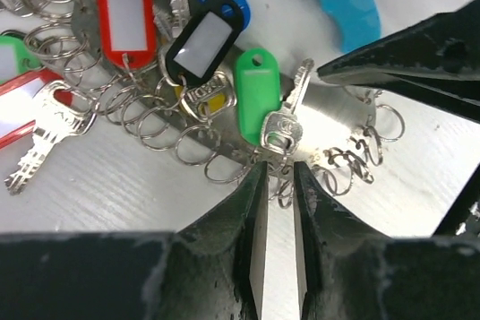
Q: Does a tool sliding straight from the green tag at 258,88 to the green-tagged key at 13,60 move toward the image's right edge? Format: JSON
A: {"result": "no"}
Q: Someone behind the camera has a finger on the green tag at 258,88. Should I tell them to slide it left or right to reach the green-tagged key at 13,60? Format: JSON
A: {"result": "left"}
